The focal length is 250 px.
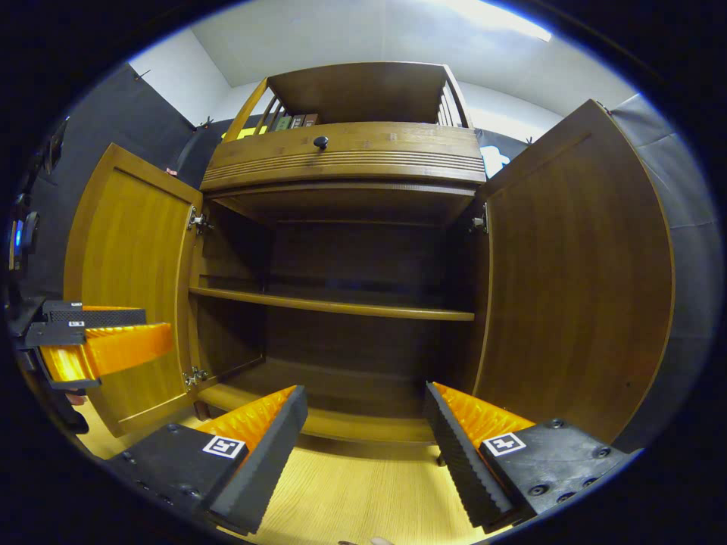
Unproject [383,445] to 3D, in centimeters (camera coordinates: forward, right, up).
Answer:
(38.7, 4.3, -41.3)

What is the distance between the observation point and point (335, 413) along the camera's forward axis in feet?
1.40

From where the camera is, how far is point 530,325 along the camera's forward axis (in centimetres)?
20.9

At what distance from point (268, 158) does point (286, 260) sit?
1.167ft

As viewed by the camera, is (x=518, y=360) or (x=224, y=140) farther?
(x=224, y=140)

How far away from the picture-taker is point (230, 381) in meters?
0.49

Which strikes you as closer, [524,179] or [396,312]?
[524,179]

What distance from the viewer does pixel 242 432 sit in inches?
3.05

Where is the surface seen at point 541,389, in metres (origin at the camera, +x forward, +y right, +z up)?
(0.164, 0.176, -0.129)

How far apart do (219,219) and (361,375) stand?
604 mm

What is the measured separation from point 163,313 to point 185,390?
0.679 ft

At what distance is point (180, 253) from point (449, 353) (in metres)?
0.57

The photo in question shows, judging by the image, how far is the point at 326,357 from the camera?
670mm

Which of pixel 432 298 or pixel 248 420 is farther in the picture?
pixel 432 298

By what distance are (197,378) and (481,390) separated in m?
0.56

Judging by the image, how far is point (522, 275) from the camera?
0.767 feet

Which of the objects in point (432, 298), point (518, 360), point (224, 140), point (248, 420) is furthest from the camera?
point (432, 298)

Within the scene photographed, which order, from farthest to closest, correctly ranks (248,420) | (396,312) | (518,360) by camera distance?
(396,312) > (518,360) > (248,420)

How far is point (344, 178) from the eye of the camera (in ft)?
1.21

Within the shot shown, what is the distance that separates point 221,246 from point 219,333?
0.778ft

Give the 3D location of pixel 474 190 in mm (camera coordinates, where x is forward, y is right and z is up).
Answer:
(344, 180, 152)

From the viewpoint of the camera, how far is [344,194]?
1.336 feet

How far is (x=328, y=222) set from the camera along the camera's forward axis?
0.64 metres
